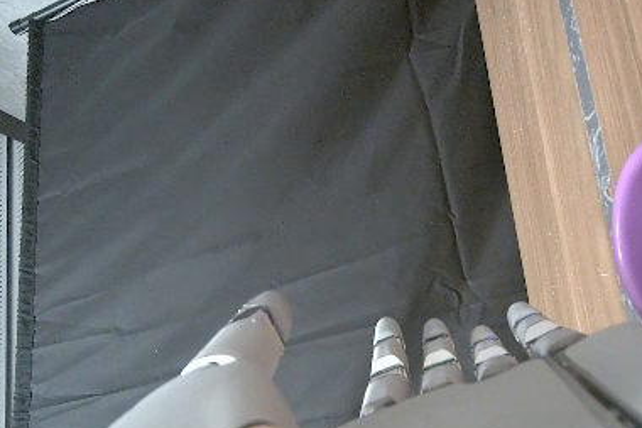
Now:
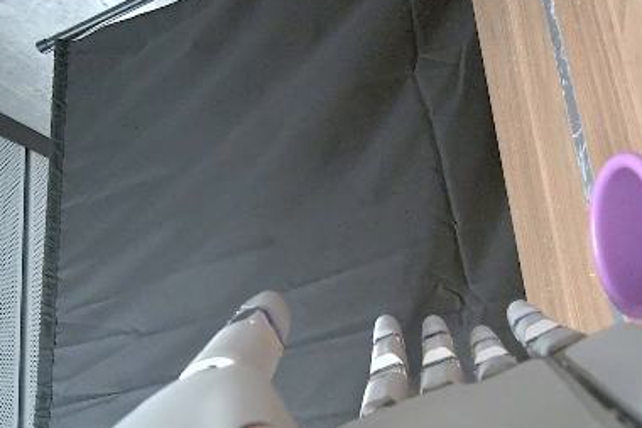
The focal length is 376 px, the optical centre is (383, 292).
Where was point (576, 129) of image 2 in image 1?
[589, 110]
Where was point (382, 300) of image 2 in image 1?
[376, 297]
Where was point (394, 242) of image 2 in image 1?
[388, 236]
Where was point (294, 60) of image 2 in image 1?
[282, 41]
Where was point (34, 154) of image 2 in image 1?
[17, 144]
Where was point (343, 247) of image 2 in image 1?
[335, 241]
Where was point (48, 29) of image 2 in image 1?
[23, 10]
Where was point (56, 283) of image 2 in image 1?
[33, 279]
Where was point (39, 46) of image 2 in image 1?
[12, 27]
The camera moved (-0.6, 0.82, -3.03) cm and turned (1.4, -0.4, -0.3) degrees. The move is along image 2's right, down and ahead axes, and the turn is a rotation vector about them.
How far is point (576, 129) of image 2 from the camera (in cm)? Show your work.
In image 1: (589, 110)
Lens distortion: small, but non-square pixels can throw off triangulation
Estimated depth ≈ 28.2 cm
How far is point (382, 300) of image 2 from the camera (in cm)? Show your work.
In image 1: (376, 297)
Lens distortion: small
With the camera's turn undone = (376, 297) rotated by (-1.4, 0.4, 0.3) degrees = (379, 306)
Shift in y = 306 - 300 = 6 px, too small to triangulate
Estimated depth ≈ 57.4 cm
